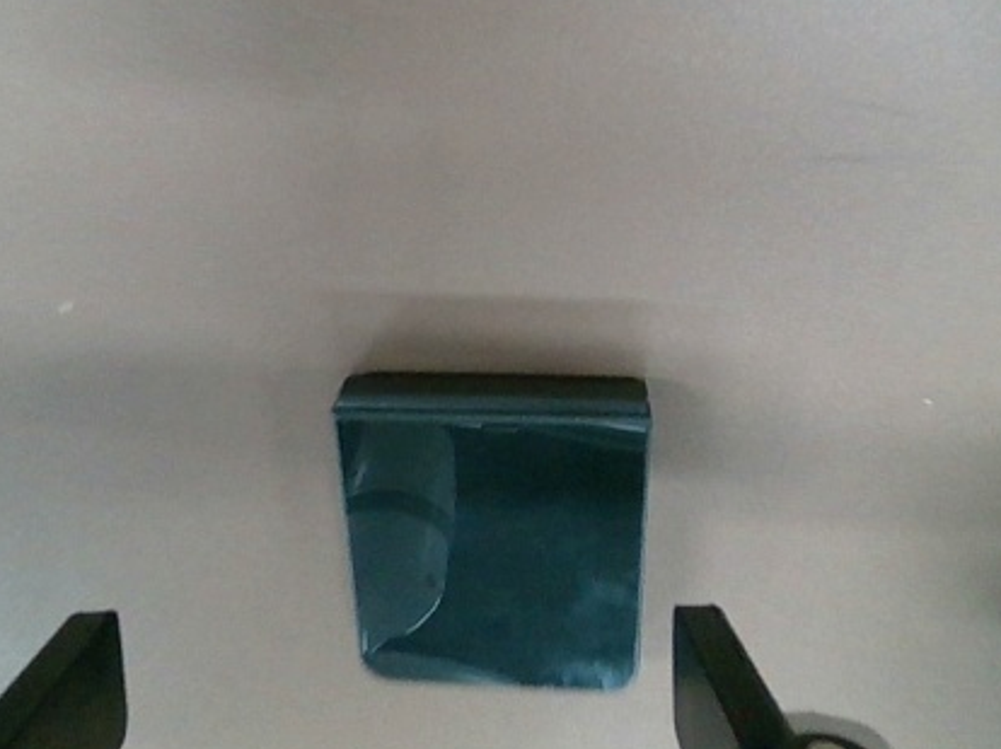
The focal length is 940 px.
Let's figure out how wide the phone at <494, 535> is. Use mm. 71 mm
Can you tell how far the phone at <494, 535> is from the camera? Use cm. 22.4 cm
